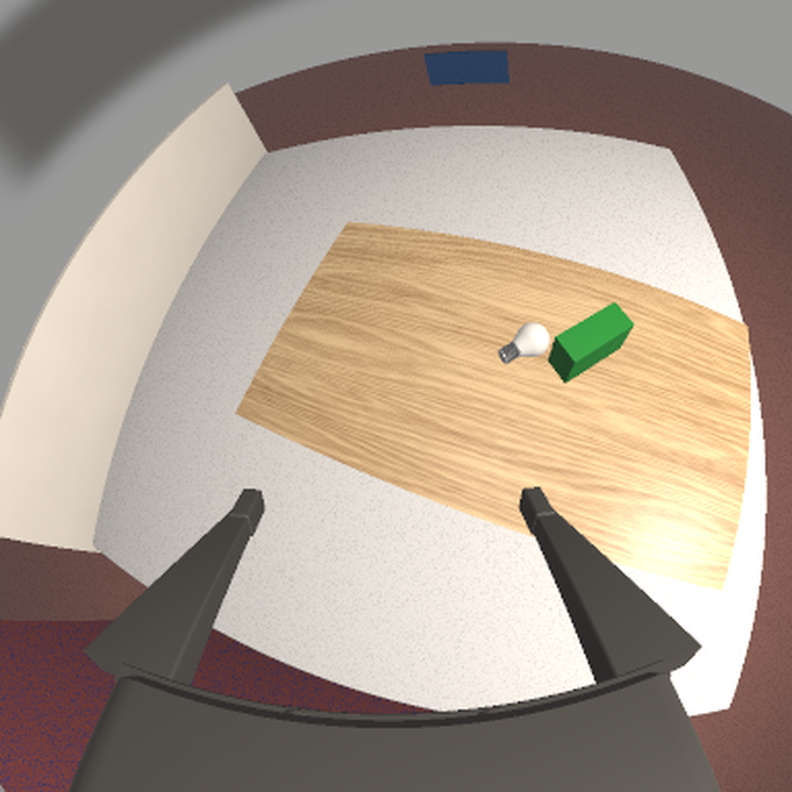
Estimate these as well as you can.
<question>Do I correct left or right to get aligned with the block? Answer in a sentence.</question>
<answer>To line up with the block, the gripper must shift right.</answer>
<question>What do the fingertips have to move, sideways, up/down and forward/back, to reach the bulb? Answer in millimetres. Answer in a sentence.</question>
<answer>I can touch the bulb with my fingertips by moving 128 mm right, 18 mm up and 209 mm forward.</answer>
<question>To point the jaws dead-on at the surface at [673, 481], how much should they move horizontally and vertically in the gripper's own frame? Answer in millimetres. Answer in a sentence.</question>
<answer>The gripper is lined up with the surface at [673, 481] once it moves 269 mm right and 84 mm down.</answer>
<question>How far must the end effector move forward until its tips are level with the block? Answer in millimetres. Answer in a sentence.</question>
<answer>For the fingertips to be even with the block, the arm must advance 178 mm.</answer>
